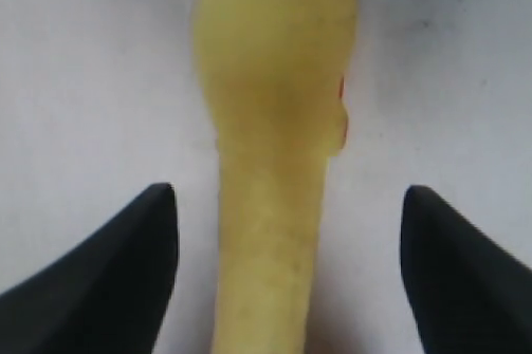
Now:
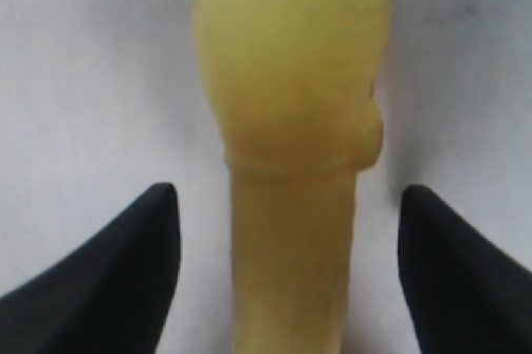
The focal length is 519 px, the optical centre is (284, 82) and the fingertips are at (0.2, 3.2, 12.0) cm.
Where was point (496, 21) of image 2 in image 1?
[448, 35]
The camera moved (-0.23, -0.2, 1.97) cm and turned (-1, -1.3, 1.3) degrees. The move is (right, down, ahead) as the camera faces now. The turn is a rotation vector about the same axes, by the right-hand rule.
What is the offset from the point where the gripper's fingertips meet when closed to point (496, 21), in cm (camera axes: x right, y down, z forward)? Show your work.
In image 1: (448, 35)
Lens distortion: small
Without the rotation = (448, 35) rotated by (1, 1.3, -1.3) degrees = (460, 22)
Shift in x = 460 - 496 = -36 px
Pixels from centre = 460 - 284 = 176 px
Depth = (focal length · move right - pixels from centre · move ahead) / shift = (519 · (-0.23) - 176 · 1.97) / (-36) = (-119.37 - 346.72) / (-36) = -466.09 / (-36) = 12.9 cm
Right of the camera = (x - centre x) · depth / focal length = (496 - 284) · 12.9 / 519 = 5.3 cm
Down from the camera = (y - centre y) · depth / focal length = (21 - 82) · 12.9 / 519 = -1.5 cm
Offset = (right, down, depth) - fingertips = (5.3, -1.5, 12.9) - (0.2, 3.2, 12.0) = (5.1, -4.7, 0.9) cm
If I closed now, would that point be between the fingertips? no
